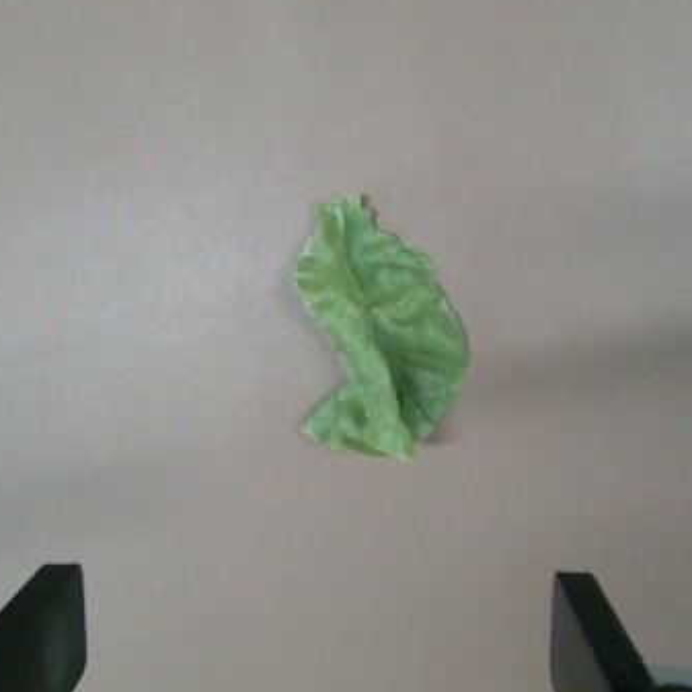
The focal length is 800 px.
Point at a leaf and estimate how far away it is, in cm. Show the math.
Position in the image: (370, 290)
Edge pixels: (378, 230), (387, 455)
Size in pixels = √((387 − 378)² + (455 − 230)²) = 225 px
Actual size ≈ 12.6 cm
Depth = focal length × actual size / size in pixels = 800 × 12.6 / 225 = 44.8 cm
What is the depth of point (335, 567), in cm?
45.5
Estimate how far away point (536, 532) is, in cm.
44.2
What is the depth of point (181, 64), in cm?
44.3
